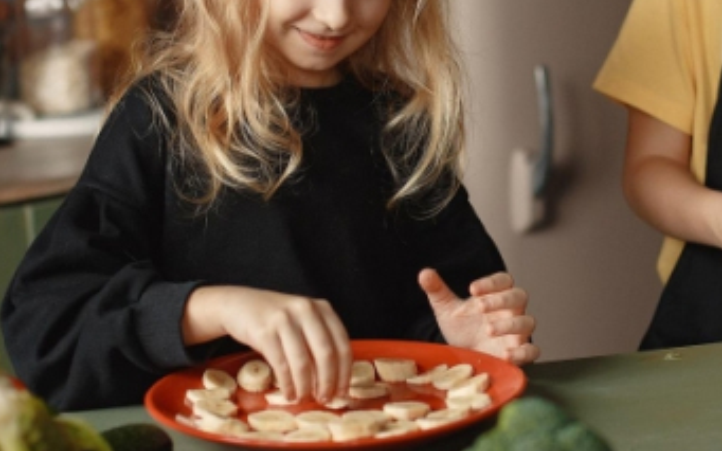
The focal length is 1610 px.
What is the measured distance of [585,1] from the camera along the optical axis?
2.91m

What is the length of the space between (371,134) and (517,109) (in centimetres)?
96

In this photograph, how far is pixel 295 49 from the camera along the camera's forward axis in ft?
5.95

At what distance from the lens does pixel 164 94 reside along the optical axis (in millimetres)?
1854

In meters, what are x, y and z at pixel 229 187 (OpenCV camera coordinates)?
(-0.15, -0.04, 1.87)

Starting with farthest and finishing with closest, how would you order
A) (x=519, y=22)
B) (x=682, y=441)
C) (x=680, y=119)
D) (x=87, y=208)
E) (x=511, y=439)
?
(x=519, y=22) → (x=680, y=119) → (x=87, y=208) → (x=682, y=441) → (x=511, y=439)

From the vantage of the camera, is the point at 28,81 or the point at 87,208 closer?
the point at 87,208

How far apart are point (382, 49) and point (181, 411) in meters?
0.65

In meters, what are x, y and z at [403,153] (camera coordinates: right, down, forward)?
(0.05, -0.09, 1.97)

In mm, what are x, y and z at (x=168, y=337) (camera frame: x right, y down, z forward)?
(-187, 109, 1611)

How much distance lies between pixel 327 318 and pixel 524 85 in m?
1.49

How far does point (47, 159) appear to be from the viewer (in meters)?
2.97

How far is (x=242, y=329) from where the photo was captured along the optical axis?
1.50m

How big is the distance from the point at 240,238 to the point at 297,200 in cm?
8

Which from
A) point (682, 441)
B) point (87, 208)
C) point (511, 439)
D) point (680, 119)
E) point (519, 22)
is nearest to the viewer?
point (511, 439)

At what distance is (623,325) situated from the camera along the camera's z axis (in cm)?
301

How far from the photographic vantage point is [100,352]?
1.65m

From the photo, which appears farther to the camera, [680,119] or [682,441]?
[680,119]

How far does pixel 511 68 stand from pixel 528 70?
0.03 meters

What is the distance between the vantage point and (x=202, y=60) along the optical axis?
1842mm

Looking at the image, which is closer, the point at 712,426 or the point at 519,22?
the point at 712,426

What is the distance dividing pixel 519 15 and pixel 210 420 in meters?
1.57

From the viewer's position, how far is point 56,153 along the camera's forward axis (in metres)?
3.03
